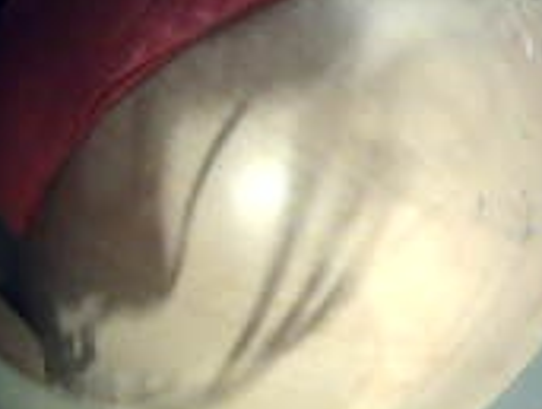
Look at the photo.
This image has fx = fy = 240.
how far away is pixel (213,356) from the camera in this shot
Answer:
Close to 0.083 metres.
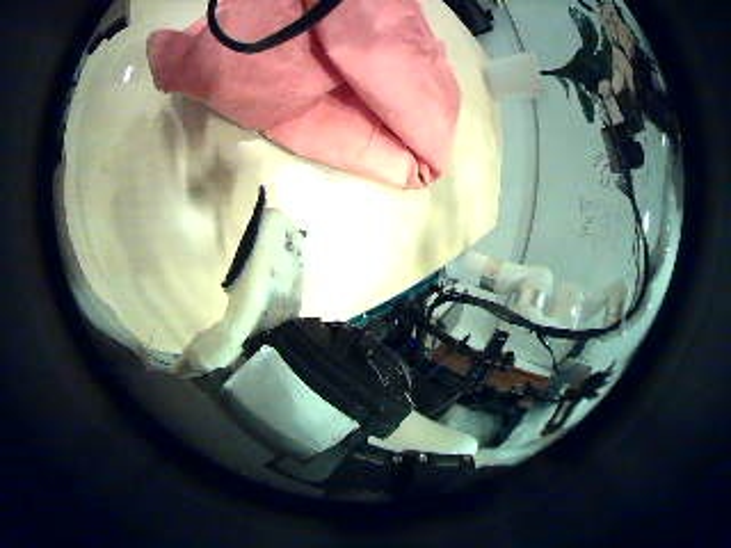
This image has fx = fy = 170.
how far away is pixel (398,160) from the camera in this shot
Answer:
Close to 0.207 metres.
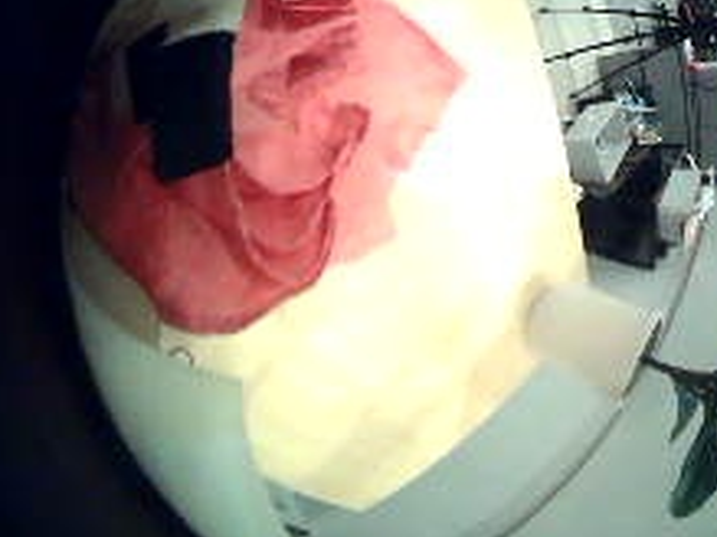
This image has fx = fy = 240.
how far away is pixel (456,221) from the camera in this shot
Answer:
Close to 0.295 metres.
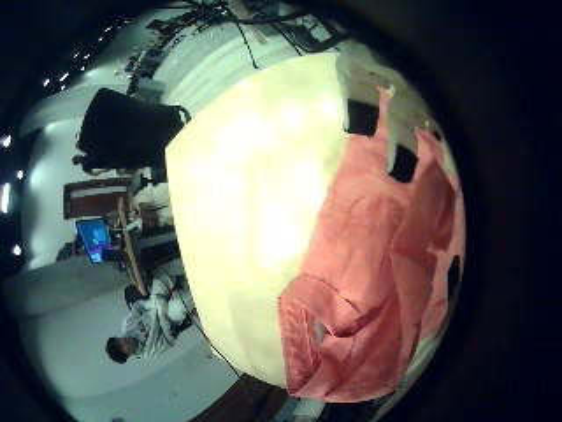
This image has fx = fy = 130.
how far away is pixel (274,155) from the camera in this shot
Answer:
Close to 0.156 metres.
